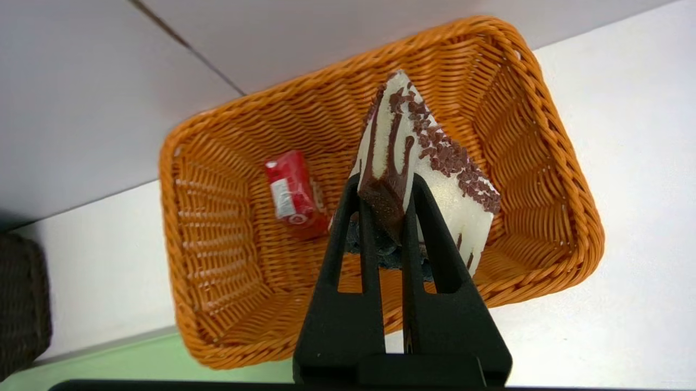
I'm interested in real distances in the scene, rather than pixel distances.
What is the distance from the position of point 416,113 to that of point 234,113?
0.200 m

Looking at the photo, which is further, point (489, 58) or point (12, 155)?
point (12, 155)

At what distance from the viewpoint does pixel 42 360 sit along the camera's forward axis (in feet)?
1.252

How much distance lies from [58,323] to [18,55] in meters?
0.322

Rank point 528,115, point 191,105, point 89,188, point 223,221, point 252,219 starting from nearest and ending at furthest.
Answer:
1. point 528,115
2. point 191,105
3. point 223,221
4. point 252,219
5. point 89,188

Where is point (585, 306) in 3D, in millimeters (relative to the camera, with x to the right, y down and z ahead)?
(187, 87, 279)

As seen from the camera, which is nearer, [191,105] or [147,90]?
[147,90]

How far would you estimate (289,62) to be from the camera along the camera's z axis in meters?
0.258

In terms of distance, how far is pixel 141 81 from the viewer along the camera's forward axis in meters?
0.240

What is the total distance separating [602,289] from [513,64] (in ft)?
0.628

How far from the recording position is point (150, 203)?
1.295 feet

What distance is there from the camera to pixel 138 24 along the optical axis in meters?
0.195

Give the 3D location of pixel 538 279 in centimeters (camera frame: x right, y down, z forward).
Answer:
(11.4, 5.0, 21.3)

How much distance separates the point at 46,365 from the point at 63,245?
0.129m

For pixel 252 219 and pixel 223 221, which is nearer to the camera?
pixel 223 221

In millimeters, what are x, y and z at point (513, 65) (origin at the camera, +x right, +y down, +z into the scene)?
(112, -91, 240)

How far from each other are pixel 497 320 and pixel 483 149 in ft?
0.476

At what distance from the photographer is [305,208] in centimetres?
23.7

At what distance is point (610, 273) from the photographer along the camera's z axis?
0.280 metres

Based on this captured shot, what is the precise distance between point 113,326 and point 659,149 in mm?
546

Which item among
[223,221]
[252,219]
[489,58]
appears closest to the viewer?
[489,58]

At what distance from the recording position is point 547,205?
0.239 metres

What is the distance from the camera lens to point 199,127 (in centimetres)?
28.7
